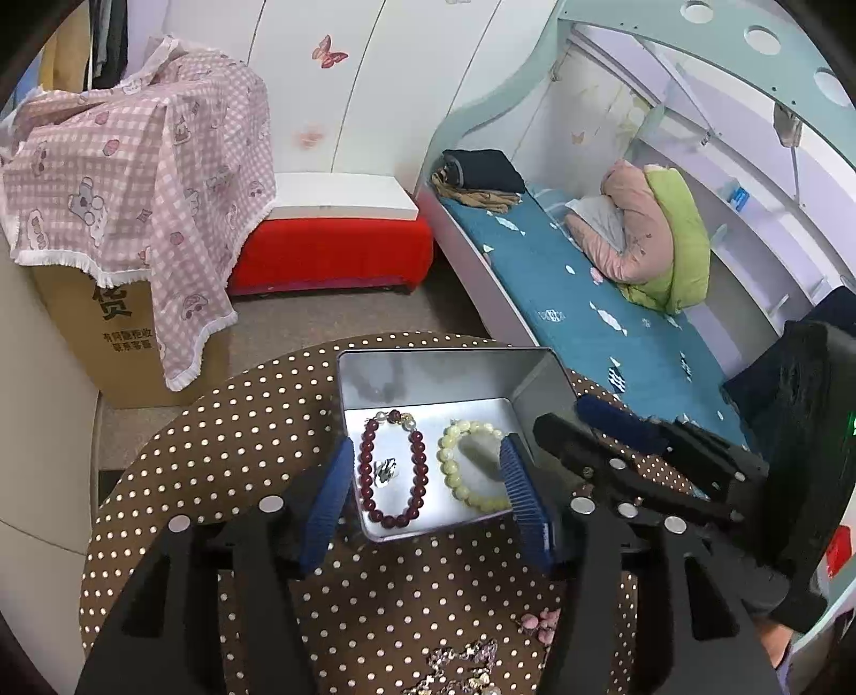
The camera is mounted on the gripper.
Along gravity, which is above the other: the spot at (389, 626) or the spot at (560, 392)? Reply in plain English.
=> Of the spot at (389, 626) and the spot at (560, 392), the spot at (560, 392) is higher.
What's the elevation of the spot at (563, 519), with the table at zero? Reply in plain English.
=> Measured up from the table, the spot at (563, 519) is at 5.2 in.
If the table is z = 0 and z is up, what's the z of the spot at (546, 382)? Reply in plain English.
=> The spot at (546, 382) is 2.0 in above the table.
